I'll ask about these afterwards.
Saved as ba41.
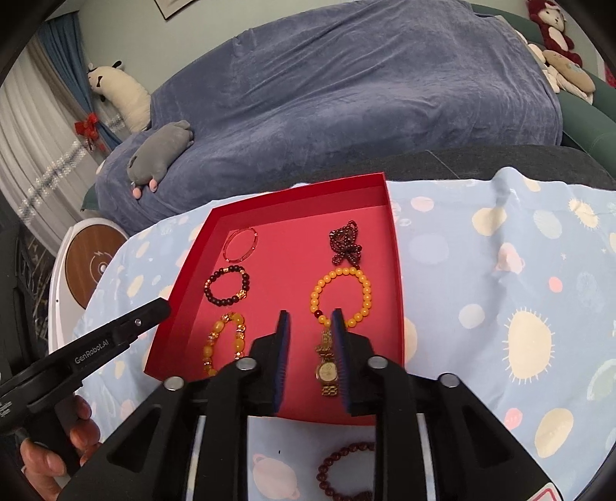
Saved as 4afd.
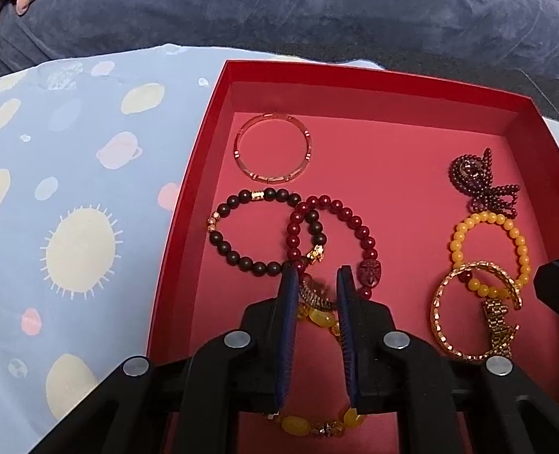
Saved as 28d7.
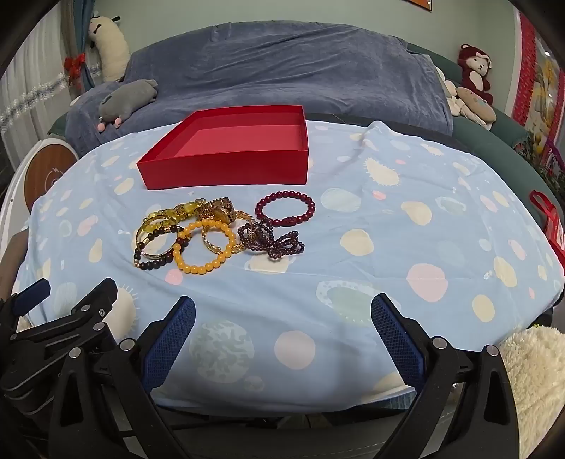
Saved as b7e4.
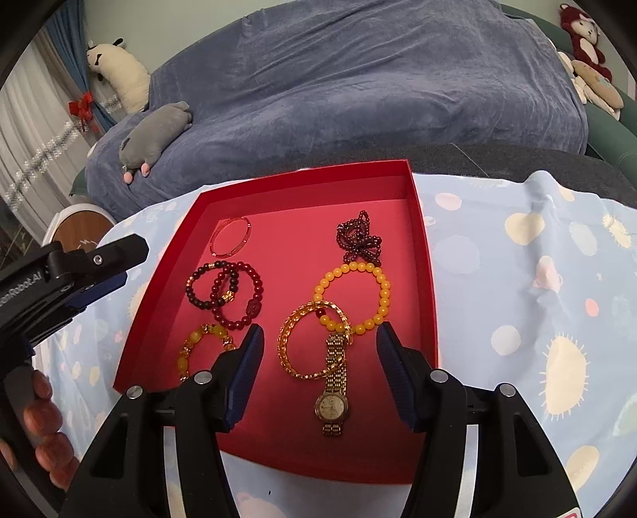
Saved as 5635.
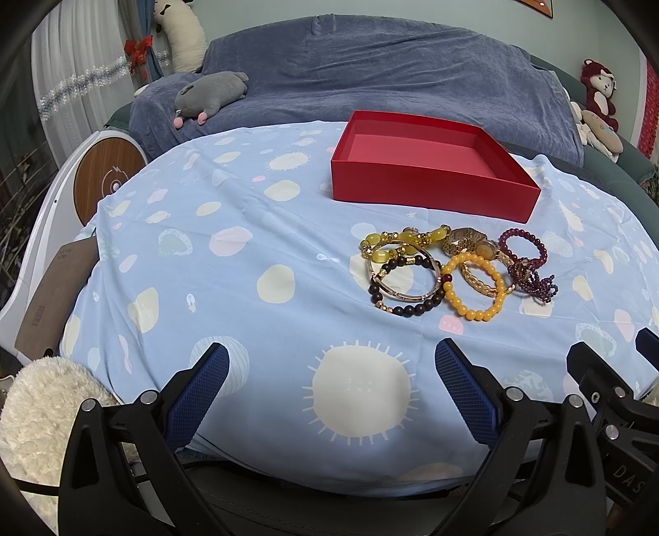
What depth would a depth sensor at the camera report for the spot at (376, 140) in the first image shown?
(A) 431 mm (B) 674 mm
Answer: B
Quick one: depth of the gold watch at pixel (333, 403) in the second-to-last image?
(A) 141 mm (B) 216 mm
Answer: A
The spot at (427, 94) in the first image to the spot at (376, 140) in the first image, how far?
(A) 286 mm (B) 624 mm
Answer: A
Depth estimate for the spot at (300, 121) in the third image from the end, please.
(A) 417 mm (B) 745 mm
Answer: A
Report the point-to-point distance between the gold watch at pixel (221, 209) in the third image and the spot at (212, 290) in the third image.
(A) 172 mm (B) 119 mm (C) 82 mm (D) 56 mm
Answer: C
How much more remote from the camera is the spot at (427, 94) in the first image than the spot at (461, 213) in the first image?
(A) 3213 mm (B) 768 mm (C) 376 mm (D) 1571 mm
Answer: C
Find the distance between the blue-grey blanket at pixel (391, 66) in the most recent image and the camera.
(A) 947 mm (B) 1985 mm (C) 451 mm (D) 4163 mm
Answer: A
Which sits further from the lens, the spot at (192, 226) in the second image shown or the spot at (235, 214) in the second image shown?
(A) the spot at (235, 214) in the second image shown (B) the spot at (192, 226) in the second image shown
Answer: A
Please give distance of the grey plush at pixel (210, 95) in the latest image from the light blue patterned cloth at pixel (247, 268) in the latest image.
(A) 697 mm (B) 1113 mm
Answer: B
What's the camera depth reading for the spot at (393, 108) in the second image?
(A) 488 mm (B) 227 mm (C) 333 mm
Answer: B
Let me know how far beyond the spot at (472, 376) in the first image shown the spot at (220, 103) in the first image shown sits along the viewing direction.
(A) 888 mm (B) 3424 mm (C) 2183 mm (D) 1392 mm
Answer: A
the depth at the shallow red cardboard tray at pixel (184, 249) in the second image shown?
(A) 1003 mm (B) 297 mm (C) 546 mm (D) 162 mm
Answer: D
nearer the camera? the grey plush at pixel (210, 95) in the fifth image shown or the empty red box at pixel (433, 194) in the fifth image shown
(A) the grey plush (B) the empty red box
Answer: B
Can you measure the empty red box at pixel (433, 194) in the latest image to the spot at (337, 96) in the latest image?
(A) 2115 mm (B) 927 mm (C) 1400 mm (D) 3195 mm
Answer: B
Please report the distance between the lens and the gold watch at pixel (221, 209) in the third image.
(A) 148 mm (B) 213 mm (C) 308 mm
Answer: B
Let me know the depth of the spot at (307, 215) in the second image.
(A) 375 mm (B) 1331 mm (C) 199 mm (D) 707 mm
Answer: C
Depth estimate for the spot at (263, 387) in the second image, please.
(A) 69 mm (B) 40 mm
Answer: A
